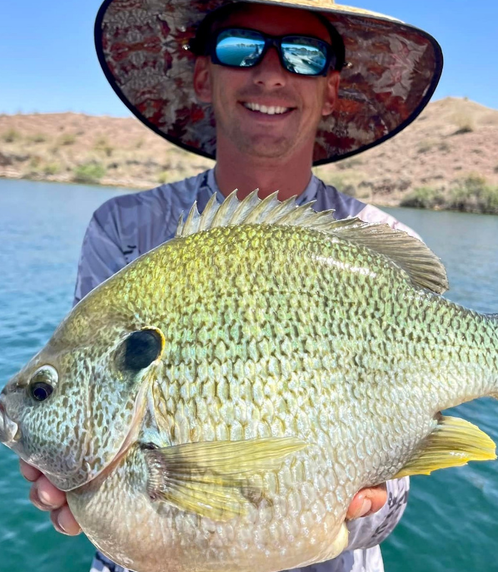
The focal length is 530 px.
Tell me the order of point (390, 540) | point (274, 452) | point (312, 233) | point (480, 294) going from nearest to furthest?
point (274, 452) → point (312, 233) → point (390, 540) → point (480, 294)

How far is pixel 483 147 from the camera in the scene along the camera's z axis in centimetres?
4960

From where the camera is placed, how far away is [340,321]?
1.58 metres

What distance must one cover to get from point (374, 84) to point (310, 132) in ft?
2.43

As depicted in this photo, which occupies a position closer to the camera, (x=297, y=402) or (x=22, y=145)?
(x=297, y=402)

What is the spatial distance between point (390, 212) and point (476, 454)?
3225 centimetres

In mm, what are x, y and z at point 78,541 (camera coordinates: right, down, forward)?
(-1405, 2106, 4509)

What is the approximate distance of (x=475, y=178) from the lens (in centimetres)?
4062

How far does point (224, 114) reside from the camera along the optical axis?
247 centimetres

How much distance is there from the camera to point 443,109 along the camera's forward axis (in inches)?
2611

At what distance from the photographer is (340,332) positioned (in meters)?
1.56

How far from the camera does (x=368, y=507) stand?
1.64 m

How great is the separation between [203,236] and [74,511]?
89 cm

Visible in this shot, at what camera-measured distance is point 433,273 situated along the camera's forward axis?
178 centimetres

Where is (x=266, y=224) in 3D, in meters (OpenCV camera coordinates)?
(0.06, -0.20, 1.72)

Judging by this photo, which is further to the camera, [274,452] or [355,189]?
[355,189]

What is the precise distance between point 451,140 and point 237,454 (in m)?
57.7

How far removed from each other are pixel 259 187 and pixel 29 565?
141 inches

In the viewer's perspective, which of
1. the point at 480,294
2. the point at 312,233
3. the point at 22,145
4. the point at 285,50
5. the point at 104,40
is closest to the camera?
the point at 312,233

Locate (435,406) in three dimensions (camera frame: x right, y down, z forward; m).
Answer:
(0.56, 0.36, 1.59)

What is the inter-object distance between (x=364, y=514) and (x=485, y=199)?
38.1m

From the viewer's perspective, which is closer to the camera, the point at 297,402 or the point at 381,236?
the point at 297,402

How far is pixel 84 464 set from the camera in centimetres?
149
